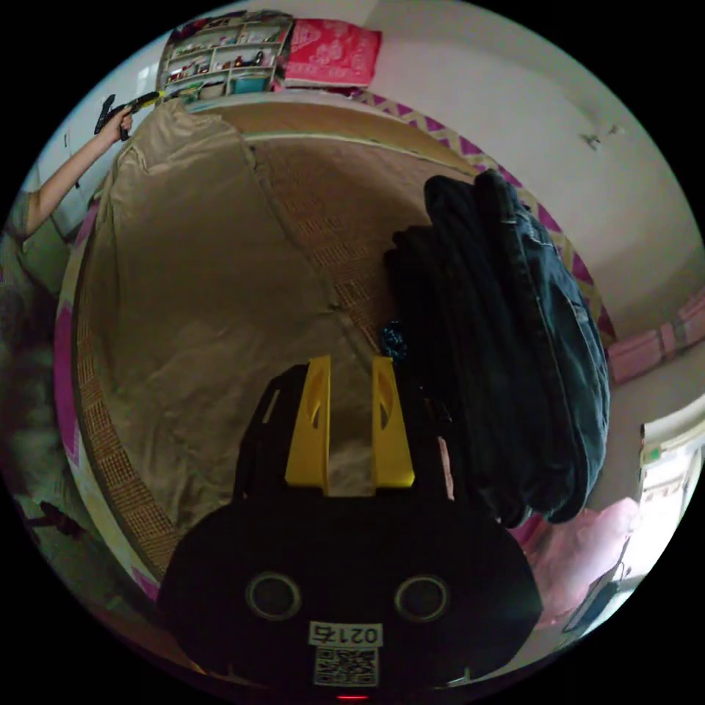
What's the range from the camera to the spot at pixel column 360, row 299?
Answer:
24.0 cm, roughly.
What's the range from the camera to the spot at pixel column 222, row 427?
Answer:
15.7 cm, roughly.
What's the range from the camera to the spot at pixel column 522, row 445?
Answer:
13.1 cm, roughly.
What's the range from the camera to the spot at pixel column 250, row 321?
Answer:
19.3 cm, roughly.
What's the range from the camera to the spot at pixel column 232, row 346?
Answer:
18.1 cm, roughly.
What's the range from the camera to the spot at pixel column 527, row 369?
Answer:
13.2 cm, roughly.
